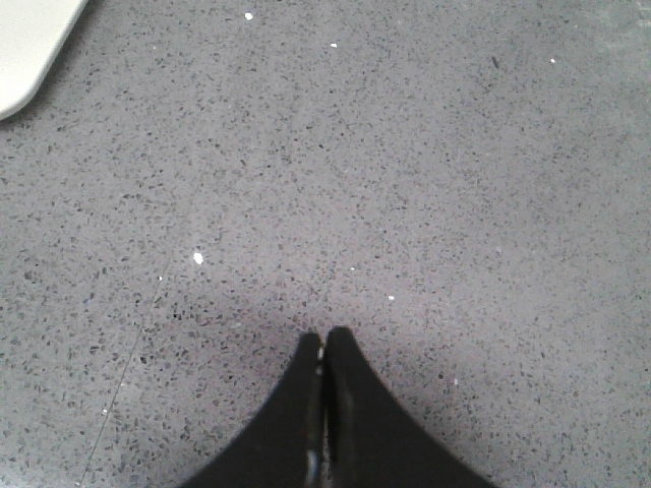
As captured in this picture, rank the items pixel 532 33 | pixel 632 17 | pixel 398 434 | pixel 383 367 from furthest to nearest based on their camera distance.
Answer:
pixel 632 17
pixel 532 33
pixel 383 367
pixel 398 434

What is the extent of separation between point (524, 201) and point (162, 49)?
244mm

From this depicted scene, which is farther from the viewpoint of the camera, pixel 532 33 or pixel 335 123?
pixel 532 33

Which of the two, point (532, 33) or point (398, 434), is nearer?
point (398, 434)

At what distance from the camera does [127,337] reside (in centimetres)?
23.4

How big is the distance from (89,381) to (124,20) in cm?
20.9

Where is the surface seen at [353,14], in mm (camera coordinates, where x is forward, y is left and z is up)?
(350, -17, 153)

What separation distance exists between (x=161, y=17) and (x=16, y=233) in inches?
6.14

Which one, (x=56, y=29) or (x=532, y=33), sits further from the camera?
(x=532, y=33)

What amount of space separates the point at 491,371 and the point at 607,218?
14.4 cm

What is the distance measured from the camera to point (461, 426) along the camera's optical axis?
0.843ft

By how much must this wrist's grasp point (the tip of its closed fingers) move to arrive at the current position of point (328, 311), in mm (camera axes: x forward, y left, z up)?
(145, 1, -10)

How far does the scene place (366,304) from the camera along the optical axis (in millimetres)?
270

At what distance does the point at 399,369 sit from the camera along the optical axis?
0.26 meters

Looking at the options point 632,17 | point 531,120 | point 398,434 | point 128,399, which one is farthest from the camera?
point 632,17

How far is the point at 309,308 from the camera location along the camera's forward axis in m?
0.26

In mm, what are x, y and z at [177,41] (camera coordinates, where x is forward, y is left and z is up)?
(304, 92, 117)

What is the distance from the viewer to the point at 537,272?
305 millimetres

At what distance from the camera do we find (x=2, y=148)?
25.3cm

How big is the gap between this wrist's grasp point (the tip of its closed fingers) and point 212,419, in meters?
0.14

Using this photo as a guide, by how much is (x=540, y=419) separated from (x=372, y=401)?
0.742ft

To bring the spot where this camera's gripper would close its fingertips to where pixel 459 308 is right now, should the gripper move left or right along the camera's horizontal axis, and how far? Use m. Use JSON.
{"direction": "right", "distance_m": 0.073}

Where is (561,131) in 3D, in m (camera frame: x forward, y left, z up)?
(0.357, -0.165, 0.072)

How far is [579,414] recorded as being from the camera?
10.87 inches

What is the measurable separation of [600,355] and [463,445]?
10.6 cm

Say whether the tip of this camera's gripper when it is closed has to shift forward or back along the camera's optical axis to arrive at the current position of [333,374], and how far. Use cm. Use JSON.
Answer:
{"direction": "back", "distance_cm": 2.5}

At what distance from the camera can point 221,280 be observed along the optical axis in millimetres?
255
